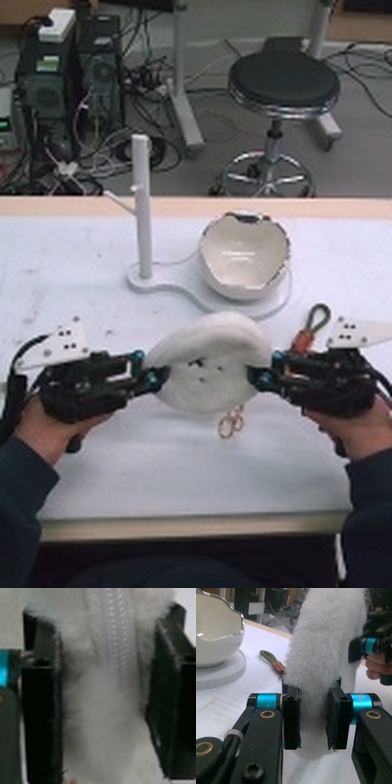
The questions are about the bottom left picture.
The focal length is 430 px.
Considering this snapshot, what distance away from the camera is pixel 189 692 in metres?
0.089

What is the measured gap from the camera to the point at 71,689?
109 mm

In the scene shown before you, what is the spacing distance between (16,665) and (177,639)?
36 mm

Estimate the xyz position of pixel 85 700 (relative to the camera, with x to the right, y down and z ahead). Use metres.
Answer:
(-0.003, 0.004, 0.110)

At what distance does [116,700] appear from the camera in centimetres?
11.1

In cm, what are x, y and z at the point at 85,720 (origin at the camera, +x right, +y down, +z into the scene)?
(-0.4, 0.9, 11.3)

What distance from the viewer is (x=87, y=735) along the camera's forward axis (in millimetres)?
114

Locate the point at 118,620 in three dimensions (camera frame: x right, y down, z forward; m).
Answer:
(0.005, -0.016, 0.104)

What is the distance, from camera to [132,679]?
0.110 m

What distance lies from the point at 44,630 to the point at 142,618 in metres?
0.025

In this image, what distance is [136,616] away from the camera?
10.5cm

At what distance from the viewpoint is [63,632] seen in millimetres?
103

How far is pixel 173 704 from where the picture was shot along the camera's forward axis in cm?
9.1

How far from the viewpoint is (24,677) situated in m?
0.085
